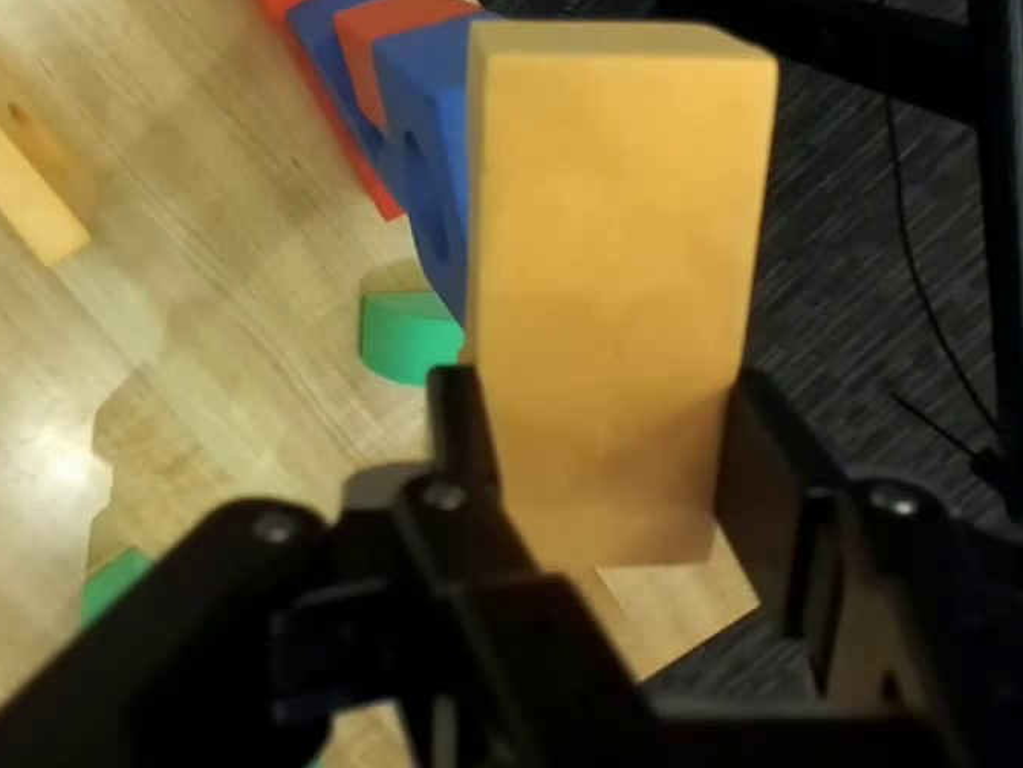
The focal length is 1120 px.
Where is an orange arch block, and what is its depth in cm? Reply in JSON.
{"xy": [620, 256], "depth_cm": 15.8}
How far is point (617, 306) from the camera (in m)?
0.161
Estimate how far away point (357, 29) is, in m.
0.361
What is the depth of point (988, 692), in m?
0.088
